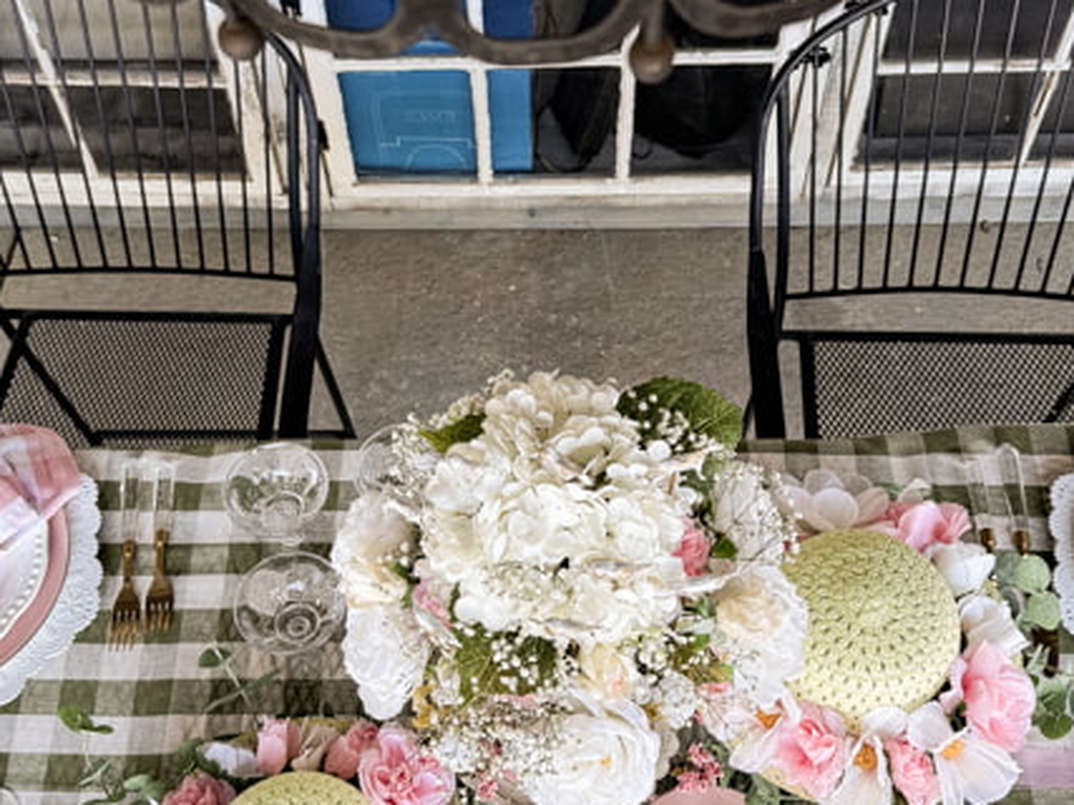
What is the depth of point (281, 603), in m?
1.58
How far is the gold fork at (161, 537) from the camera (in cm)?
160.3
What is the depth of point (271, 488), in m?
1.65
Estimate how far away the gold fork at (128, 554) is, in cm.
159.9
